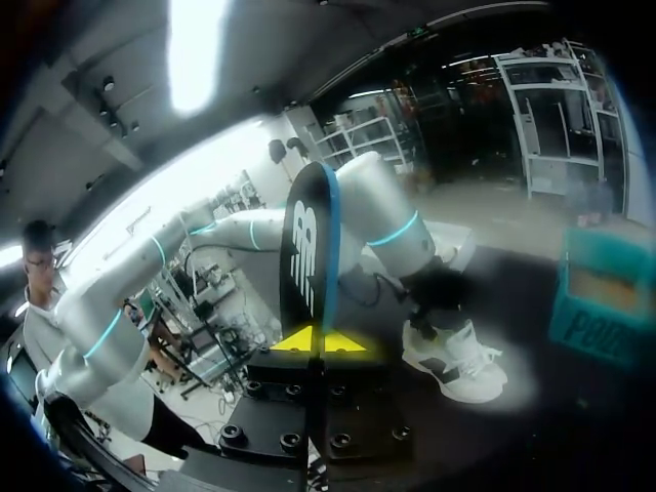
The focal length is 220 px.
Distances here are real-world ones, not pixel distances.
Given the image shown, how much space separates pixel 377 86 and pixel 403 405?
4.783 m

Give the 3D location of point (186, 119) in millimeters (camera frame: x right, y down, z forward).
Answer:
(-2731, -2584, 3176)

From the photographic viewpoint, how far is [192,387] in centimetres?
152.8

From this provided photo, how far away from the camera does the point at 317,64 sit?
3060 millimetres

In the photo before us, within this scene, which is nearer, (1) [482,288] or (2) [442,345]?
(2) [442,345]

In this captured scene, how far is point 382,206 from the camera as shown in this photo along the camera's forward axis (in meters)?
0.276

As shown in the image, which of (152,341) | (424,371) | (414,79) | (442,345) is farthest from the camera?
(414,79)

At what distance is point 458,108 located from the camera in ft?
8.605

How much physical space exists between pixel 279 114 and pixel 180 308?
14.818 feet

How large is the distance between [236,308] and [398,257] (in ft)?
9.383

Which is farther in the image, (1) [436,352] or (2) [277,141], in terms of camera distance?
(2) [277,141]

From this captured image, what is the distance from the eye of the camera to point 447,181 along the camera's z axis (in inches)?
125.88

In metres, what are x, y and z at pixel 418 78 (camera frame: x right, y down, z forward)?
(1.774, -3.070, 2.738)

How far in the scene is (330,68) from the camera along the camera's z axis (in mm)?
3134

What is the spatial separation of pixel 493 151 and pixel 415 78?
6.315 ft

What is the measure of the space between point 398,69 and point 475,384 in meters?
4.556

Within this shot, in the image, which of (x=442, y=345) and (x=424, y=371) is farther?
(x=424, y=371)

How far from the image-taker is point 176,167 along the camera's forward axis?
10.957 ft

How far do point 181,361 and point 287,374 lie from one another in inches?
90.65

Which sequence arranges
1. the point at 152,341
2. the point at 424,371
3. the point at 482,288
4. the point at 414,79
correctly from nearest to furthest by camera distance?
the point at 424,371
the point at 482,288
the point at 152,341
the point at 414,79

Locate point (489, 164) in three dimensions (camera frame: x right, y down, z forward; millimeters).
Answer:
(3133, -1541, 2905)

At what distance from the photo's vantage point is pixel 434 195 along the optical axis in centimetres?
300.6

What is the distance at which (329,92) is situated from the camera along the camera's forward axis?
4236 mm
